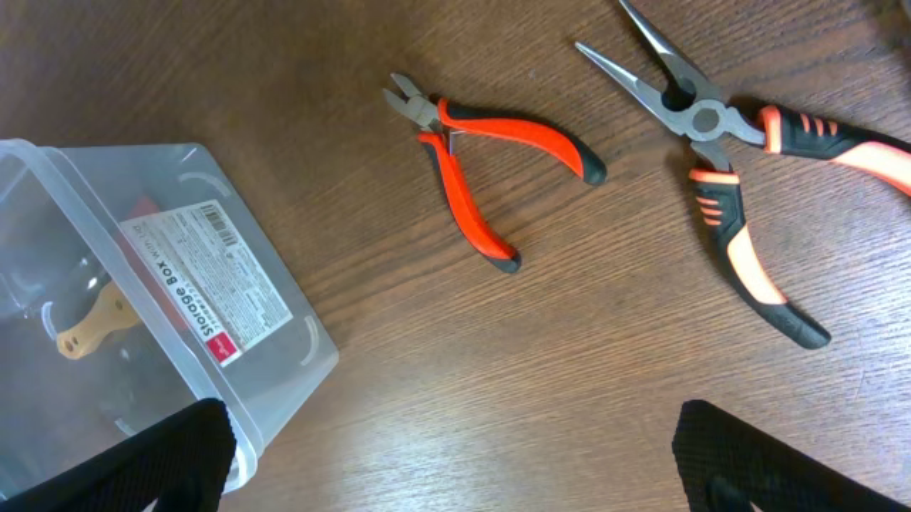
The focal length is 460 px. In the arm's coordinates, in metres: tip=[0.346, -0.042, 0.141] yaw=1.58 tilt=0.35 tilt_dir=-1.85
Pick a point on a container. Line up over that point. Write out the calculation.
Container: pixel (160, 319)
Going straight down, the gripper lands at: (552, 231)
Error right in the image ~ -0.159 m
Error up in the image ~ -0.032 m
Image right, in the arm's axes = (cos(yaw), sin(yaw)) = (cos(1.58), sin(1.58)) = (-0.009, 1.000)
Image up, in the arm's axes = (-sin(yaw), cos(yaw)) = (-1.000, -0.009)
Move = error right * image right + error up * image up = -0.159 * (-0.009, 1.000) + (-0.032) * (-1.000, -0.009) = (0.033, -0.159) m
Goal = tip + move = (0.346, -0.042) + (0.033, -0.159) = (0.379, -0.201) m
Distance to move = sqrt(0.033**2 + (-0.159)**2) = 0.162 m
Lined up before the move (within 0.02 m)? 0.162 >= 0.02, so no
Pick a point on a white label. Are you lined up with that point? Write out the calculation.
White label: pixel (188, 242)
Going straight down, the gripper lands at: (552, 231)
Error right in the image ~ -0.178 m
Error up in the image ~ -0.008 m
Image right, in the arm's axes = (cos(yaw), sin(yaw)) = (cos(1.58), sin(1.58)) = (-0.009, 1.000)
Image up, in the arm's axes = (-sin(yaw), cos(yaw)) = (-1.000, -0.009)
Move = error right * image right + error up * image up = -0.178 * (-0.009, 1.000) + (-0.008) * (-1.000, -0.009) = (0.010, -0.178) m
Goal = tip + move = (0.346, -0.042) + (0.010, -0.178) = (0.356, -0.220) m
Distance to move = sqrt(0.010**2 + (-0.178)**2) = 0.178 m
Lined up (within 0.02 m)? 0.178 >= 0.02, so no
